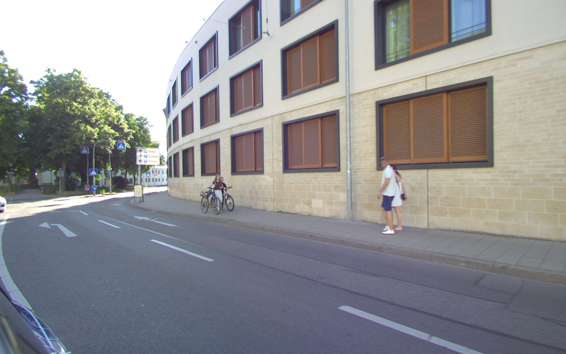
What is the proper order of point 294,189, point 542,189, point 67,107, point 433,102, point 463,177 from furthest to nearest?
point 67,107 > point 294,189 > point 433,102 > point 463,177 > point 542,189

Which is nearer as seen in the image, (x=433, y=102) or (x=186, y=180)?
(x=433, y=102)

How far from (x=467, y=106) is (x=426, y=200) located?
253cm

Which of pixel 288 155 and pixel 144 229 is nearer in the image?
pixel 144 229

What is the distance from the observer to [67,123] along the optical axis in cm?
3682

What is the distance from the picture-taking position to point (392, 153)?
9.13m

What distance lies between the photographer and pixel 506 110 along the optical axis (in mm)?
6925

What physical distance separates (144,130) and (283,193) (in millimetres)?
64773

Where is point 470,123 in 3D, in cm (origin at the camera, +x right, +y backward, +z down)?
(471, -764, -132)

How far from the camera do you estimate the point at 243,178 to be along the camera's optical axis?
15.1 metres

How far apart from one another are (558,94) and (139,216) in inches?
606

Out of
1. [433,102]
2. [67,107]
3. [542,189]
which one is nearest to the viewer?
[542,189]

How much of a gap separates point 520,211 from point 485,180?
940 mm

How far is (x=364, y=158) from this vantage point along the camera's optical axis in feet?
31.6

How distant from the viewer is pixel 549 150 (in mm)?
6369

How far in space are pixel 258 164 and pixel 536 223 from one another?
34.3 feet

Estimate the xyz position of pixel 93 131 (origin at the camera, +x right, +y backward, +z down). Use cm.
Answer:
(-2401, -3798, -556)

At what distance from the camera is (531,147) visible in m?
6.56

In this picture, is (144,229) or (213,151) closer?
(144,229)

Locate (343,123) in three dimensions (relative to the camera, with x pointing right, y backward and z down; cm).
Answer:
(203, -1018, -176)

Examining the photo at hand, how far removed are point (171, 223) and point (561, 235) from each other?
11523 millimetres

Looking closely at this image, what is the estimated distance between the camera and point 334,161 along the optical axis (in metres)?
10.9

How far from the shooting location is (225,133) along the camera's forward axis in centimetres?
1647
